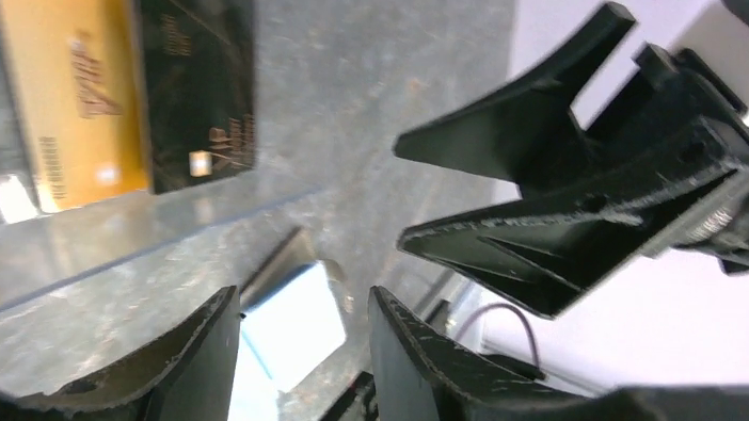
Q: Sideways bump of the dark VIP card at column 196, row 15 with the gripper: leading edge is left or right, camera view?
A: left
Q: If we keep only the pixel columns to the right of the gold card at column 61, row 18's center, is the dark VIP card at column 196, row 15's center kept?
A: yes
Q: Measuring x from the photo's centre, increasing to the right, is the gold card at column 61, row 18's horizontal error positive or negative?
A: negative
